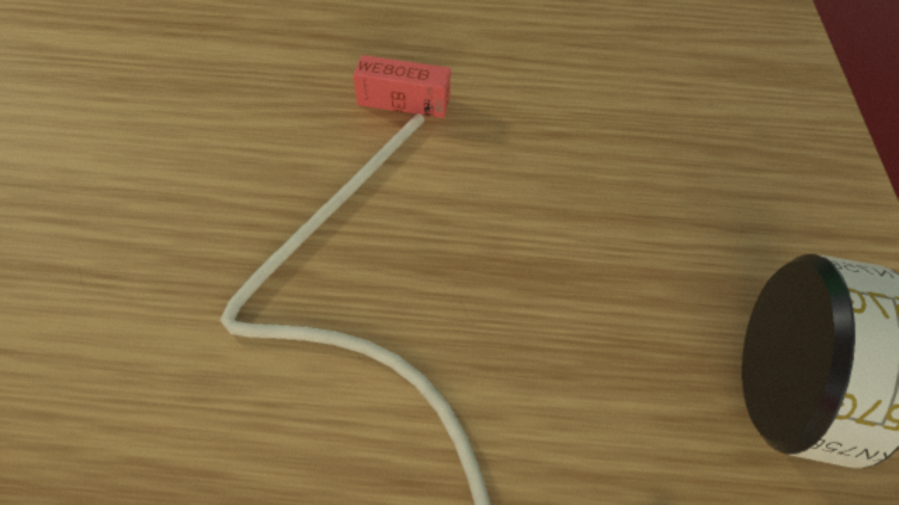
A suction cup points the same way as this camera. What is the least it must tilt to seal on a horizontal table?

~34 deg

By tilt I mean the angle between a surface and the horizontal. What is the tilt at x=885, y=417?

~54 deg

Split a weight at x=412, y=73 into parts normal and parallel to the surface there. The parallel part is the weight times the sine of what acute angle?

~0 deg

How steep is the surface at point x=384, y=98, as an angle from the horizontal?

~90 deg

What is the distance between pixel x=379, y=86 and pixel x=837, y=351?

~11.0 inches

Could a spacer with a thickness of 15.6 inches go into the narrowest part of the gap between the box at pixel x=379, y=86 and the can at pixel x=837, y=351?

no

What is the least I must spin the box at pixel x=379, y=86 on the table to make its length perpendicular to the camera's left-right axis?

~82 deg

